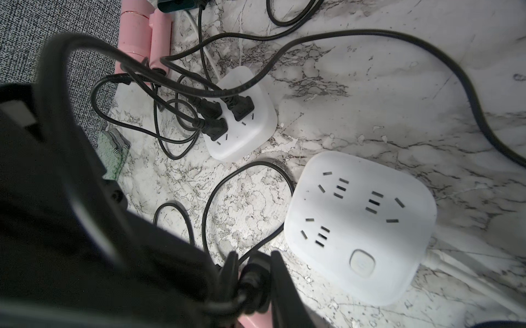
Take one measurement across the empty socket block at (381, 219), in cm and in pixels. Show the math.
Physical size ≈ 9.7 cm
Edge pixels: (353, 297), (399, 171)
Apparent size = √((399 - 353)² + (297 - 171)²) = 134 px
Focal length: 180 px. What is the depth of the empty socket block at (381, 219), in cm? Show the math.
Distance = focal length · physical size / apparent size = 180 · 9.7 / 134 = 13.0 cm
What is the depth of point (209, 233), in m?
0.260
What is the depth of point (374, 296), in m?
0.135
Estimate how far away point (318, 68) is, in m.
0.213
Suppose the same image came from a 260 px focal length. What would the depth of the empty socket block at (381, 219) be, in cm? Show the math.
Distance = focal length · physical size / apparent size = 260 · 9.7 / 134 = 18.8 cm
